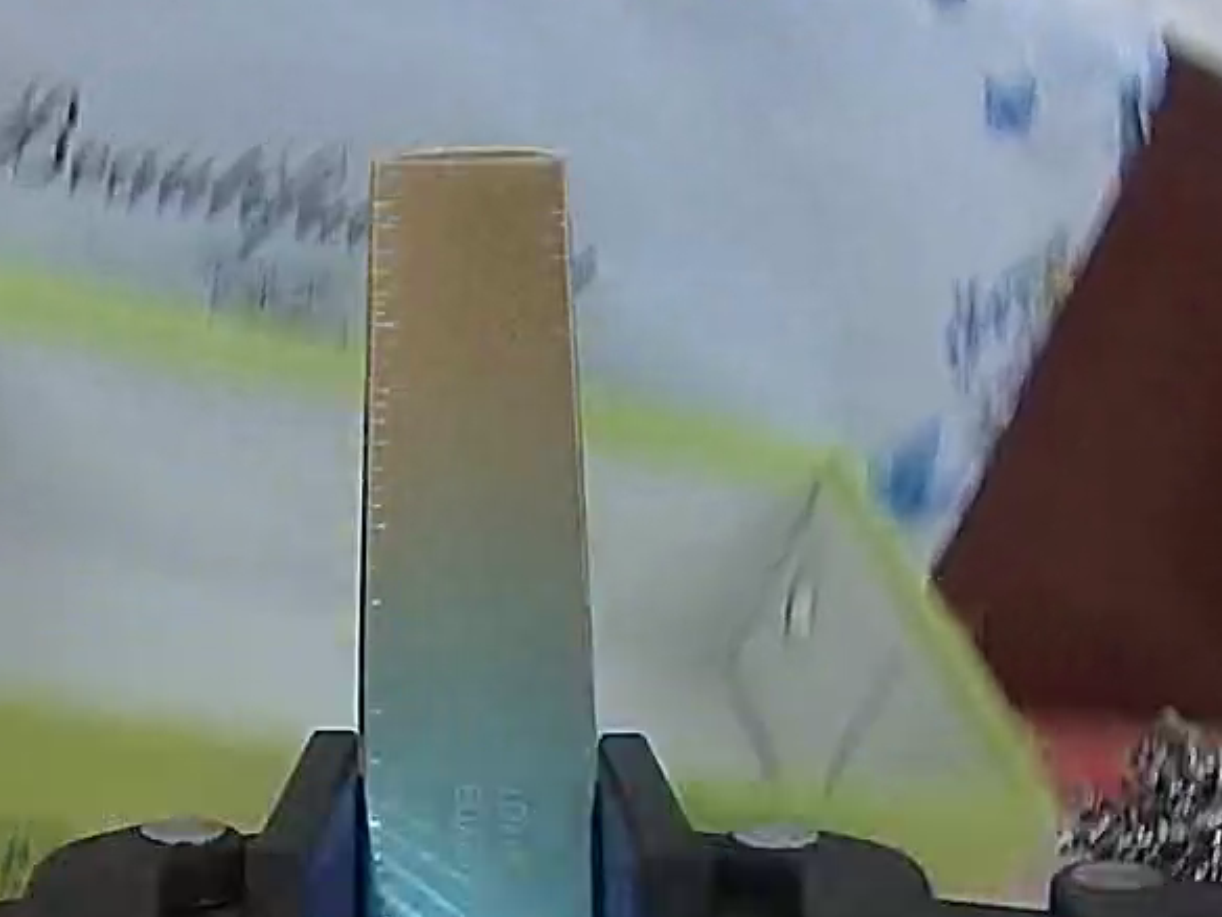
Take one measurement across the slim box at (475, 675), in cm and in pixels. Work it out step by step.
Physical span ≈ 2.1 cm
Opposite edges: (359, 678), (593, 673)
Span in pixels = √((593 − 359)² + (678 − 673)²) = 234 px
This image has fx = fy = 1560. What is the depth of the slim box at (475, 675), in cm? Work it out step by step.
Depth = focal length × physical span ÷ span in pixels = 1560 × 2.1 ÷ 234 = 14.0 cm
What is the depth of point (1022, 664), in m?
0.541
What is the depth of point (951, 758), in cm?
37.9
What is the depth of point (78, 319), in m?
0.399
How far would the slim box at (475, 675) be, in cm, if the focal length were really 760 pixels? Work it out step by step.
Depth = focal length × physical span ÷ span in pixels = 760 × 2.1 ÷ 234 = 6.8 cm
